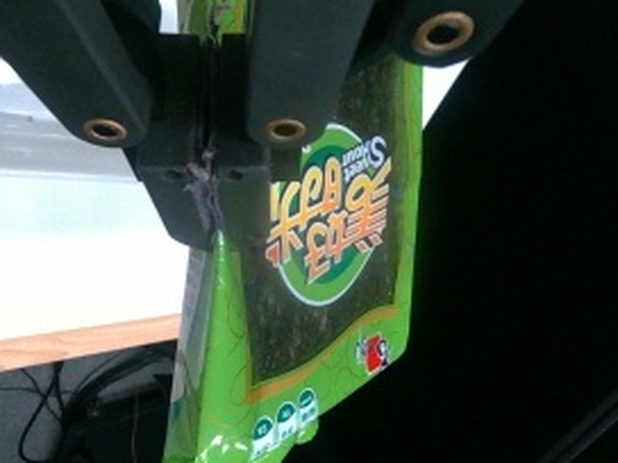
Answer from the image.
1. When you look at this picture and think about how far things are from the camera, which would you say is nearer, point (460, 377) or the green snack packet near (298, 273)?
the green snack packet near (298, 273)
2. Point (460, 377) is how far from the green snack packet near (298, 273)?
about 116.4 cm
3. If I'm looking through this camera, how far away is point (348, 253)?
about 16.5 cm
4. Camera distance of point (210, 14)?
about 8.4 cm
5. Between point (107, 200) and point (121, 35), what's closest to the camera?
point (121, 35)
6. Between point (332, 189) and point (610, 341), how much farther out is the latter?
about 87.4 cm
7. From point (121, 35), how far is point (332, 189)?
about 8.8 cm
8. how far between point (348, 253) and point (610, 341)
about 105.5 cm
